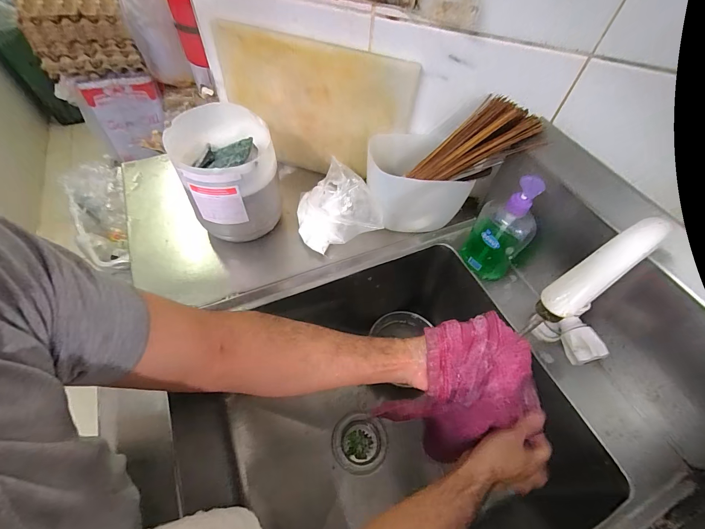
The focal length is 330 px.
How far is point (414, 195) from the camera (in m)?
0.538
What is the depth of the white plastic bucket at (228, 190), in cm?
54.3
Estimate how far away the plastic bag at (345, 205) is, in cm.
59.7
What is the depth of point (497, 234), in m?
0.493
